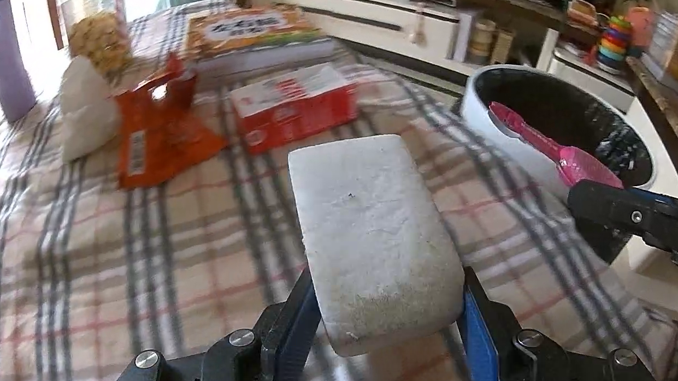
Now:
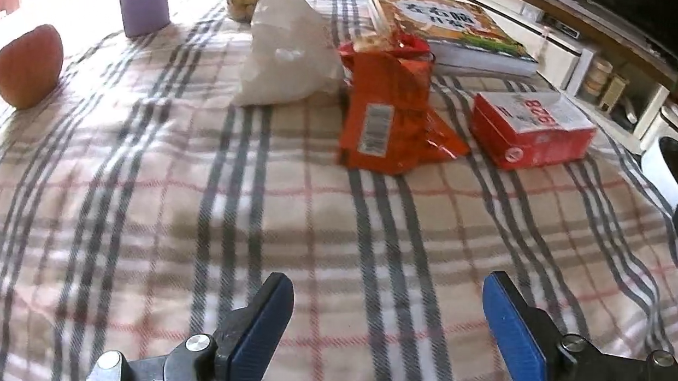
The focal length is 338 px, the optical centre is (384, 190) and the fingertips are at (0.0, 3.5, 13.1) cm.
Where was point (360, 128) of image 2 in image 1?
[127, 155]
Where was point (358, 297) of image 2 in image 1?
[122, 288]
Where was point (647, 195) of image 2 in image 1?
[447, 134]
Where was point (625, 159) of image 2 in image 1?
[425, 105]
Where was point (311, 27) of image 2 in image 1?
[92, 86]
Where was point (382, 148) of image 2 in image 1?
[142, 166]
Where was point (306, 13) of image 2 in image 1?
[88, 75]
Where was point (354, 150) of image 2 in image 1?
[125, 174]
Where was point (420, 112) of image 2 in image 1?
[163, 127]
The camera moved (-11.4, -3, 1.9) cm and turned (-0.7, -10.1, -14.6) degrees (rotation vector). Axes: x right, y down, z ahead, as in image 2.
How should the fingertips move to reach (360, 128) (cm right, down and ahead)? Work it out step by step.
Match in image 1: (127, 155)
Lens distortion: too large to triangulate
Depth by eye ≈ 18.4 cm
Right of the camera = (x - centre x) · depth / focal length = (360 - 384) · 18.4 / 338 = -1.3 cm
Down from the camera = (y - centre y) · depth / focal length = (128 - 190) · 18.4 / 338 = -3.4 cm
From the fingertips = (right, down, depth) - fingertips = (-1.3, -3.4, 18.4) - (0.0, 3.5, 13.1) = (-1.3, -6.9, 5.3) cm
Between the fingers? no
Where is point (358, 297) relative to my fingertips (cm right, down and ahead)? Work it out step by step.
Match in image 1: (122, 288)
Lens distortion: too large to triangulate
Depth by eye ≈ 14.3 cm
Right of the camera ≈ -1.1 cm
Down from the camera ≈ 4.7 cm
From the fingertips = (right, down, depth) - fingertips = (-1.1, 4.7, 14.3) - (0.0, 3.5, 13.1) = (-1.1, 1.2, 1.2) cm
Between the fingers? maybe
